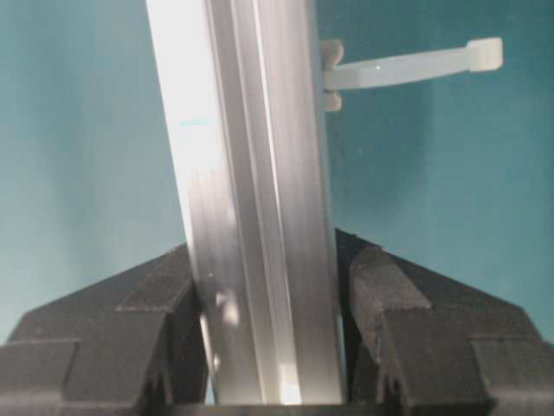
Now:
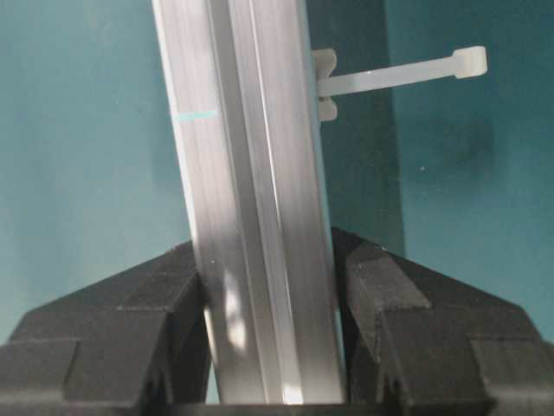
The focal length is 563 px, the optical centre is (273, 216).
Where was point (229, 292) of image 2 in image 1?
moved
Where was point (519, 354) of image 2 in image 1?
on the gripper
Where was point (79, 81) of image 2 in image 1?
[121, 82]
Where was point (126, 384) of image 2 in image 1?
on the gripper
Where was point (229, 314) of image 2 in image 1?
moved
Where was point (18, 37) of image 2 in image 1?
[80, 50]
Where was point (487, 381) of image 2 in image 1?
on the gripper
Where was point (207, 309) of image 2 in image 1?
moved
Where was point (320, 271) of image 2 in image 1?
moved
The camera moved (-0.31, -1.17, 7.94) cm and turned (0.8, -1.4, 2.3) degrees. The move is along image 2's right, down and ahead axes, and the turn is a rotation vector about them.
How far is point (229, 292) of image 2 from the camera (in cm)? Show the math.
Match in image 1: it moved, so can't triangulate
Depth ≈ 12.1 cm
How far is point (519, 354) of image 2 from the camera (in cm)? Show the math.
Match in image 1: it moves with the camera, so can't triangulate
Depth ≈ 7.8 cm
